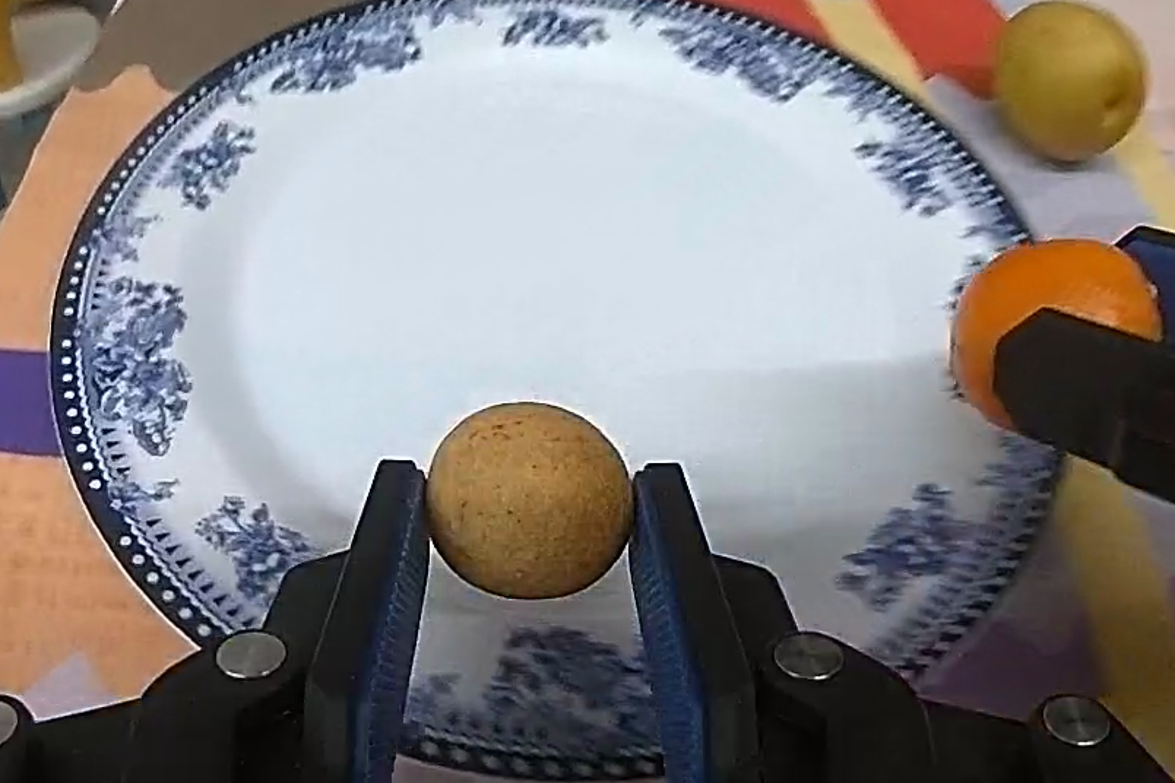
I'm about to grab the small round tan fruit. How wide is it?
1.0 in
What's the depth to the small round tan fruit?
4.2 in
